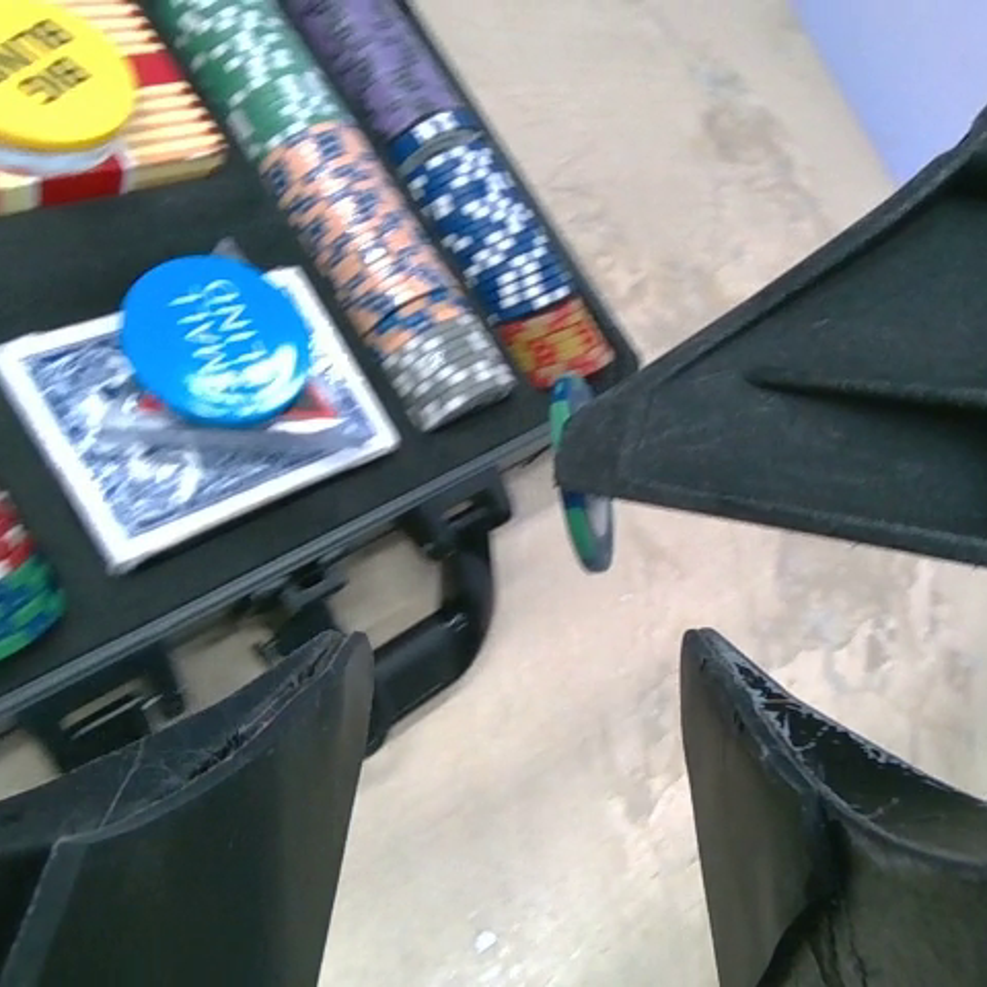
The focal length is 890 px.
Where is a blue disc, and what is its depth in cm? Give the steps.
Position in the image: (212, 330)
Edge pixels: (122, 341), (309, 341)
Size in pixels = 309 - 122 = 187 px
Real size ~ 4.8 cm
Depth = focal length * real size / size in pixels = 890 * 4.8 / 187 = 22.8 cm
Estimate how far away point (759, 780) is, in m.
0.09
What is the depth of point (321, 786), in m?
0.12
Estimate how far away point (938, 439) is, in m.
0.14
